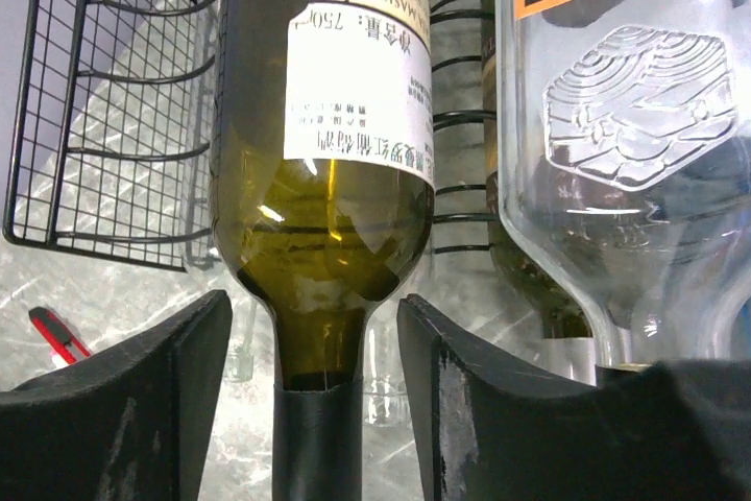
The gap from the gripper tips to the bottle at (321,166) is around 0.049 m.
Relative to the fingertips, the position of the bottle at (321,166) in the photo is higher.
